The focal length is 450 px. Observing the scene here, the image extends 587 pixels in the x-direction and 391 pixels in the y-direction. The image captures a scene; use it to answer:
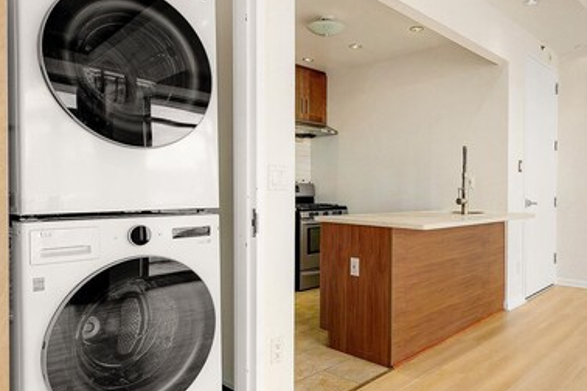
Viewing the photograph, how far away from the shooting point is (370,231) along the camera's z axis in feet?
8.97

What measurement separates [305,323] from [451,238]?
135cm

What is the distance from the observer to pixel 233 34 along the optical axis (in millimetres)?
1979

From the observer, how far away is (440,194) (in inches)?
167

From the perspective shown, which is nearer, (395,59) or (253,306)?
(253,306)

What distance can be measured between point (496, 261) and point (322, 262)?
1588 millimetres

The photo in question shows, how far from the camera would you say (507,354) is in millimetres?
2713

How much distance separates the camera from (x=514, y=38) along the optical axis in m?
3.73

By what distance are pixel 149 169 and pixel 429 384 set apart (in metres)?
1.82

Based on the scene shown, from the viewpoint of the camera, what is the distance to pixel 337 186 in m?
5.34

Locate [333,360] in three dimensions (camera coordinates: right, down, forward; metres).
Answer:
(0.26, 1.03, 2.78)

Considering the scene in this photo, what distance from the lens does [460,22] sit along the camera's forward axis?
3060mm

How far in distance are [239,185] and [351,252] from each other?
45.9 inches

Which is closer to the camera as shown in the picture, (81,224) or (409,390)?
(81,224)

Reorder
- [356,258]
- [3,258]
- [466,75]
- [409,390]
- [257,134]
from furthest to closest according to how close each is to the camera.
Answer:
[466,75], [356,258], [409,390], [257,134], [3,258]

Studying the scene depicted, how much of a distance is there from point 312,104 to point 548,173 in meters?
2.71

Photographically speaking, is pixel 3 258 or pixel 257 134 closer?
pixel 3 258

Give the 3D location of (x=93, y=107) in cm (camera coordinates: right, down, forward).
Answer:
(-62, -28, 154)

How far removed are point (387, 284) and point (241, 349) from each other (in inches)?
41.0

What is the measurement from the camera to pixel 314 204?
5592 millimetres

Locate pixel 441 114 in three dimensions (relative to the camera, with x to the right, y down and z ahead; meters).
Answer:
(1.46, -0.80, 4.20)

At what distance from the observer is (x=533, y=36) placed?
3986 mm

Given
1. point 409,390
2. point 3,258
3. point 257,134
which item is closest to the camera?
point 3,258
